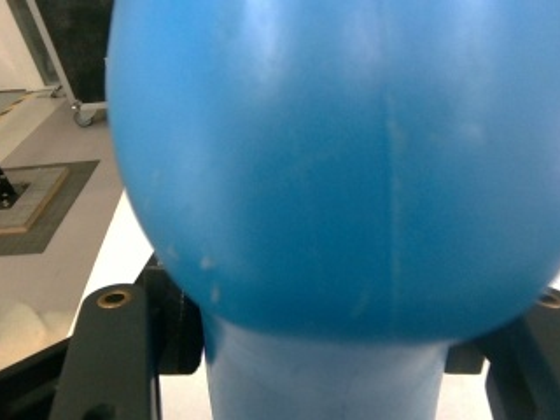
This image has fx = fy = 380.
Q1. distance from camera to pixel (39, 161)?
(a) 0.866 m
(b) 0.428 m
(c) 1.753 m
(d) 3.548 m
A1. c

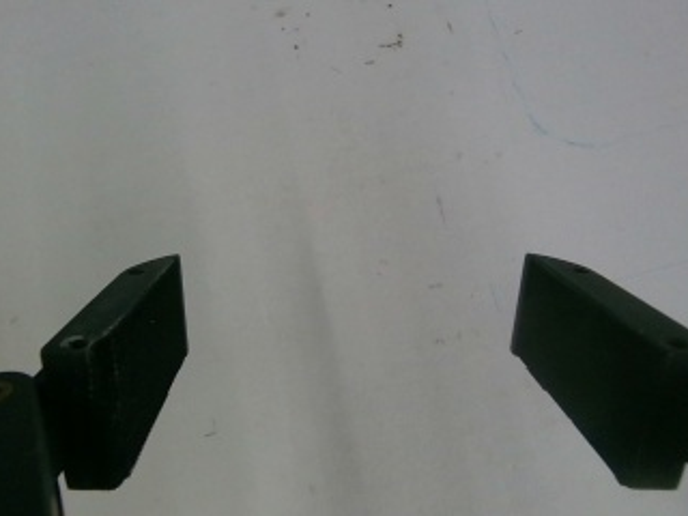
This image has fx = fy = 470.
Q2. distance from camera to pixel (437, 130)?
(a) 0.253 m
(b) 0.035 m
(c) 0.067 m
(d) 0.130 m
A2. a

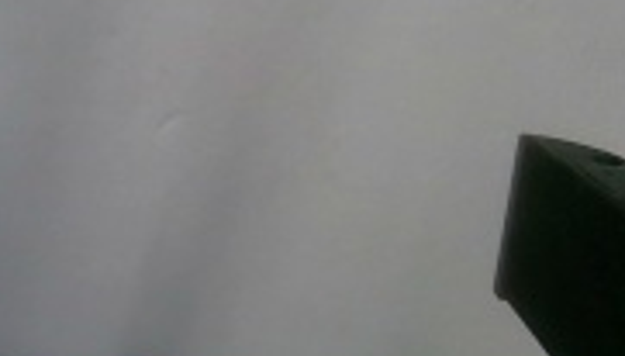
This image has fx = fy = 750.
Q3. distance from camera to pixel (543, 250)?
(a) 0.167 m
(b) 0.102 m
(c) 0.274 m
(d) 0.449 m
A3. b

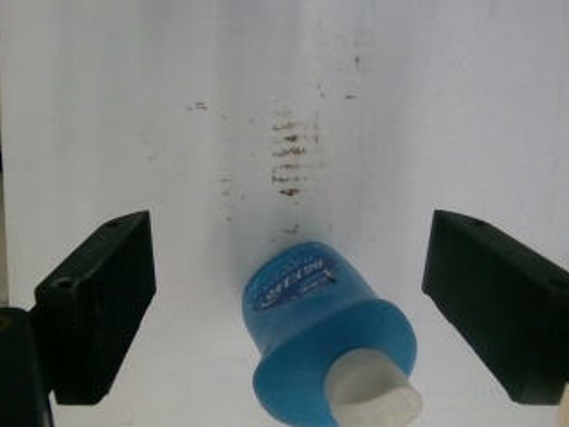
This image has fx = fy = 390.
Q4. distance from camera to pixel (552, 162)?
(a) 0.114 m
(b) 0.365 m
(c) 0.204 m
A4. b

